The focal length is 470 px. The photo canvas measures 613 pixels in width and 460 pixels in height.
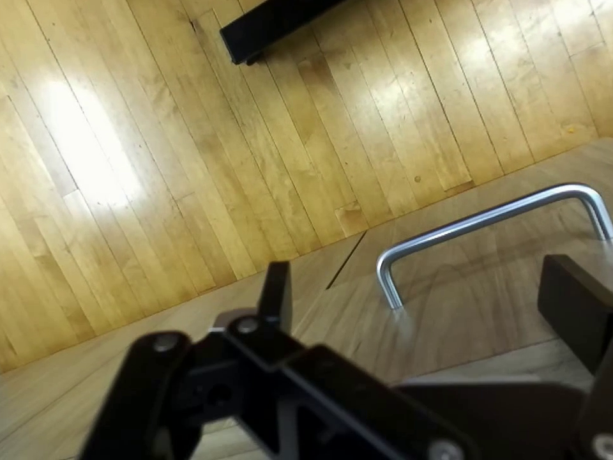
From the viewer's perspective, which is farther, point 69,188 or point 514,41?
point 69,188

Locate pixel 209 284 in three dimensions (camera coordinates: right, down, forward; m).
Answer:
(-0.223, 0.127, 1.098)

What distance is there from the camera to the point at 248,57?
884 mm

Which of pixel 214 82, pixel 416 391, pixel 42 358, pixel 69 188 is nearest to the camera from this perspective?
pixel 416 391

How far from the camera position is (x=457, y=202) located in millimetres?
841

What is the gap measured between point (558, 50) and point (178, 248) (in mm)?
874

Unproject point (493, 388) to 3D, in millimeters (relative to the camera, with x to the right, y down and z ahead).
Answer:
(39, 33, 95)

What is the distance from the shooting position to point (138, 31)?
102.7cm

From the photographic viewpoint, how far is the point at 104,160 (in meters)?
1.11

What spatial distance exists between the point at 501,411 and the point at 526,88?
2.869ft

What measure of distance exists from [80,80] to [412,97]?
749 mm

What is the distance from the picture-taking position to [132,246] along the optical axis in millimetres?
1139

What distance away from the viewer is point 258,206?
1020mm

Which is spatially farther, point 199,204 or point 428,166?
point 199,204

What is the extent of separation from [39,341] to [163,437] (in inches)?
55.83

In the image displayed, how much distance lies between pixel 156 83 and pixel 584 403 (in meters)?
1.08

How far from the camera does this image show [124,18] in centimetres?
103.3

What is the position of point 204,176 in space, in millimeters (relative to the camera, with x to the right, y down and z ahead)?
(-224, -119, 1044)

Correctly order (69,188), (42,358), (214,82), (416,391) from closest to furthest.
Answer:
(416,391), (214,82), (69,188), (42,358)

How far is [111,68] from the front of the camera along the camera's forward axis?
106.3cm

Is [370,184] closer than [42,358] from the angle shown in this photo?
Yes

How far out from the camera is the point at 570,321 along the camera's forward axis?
13.8 cm
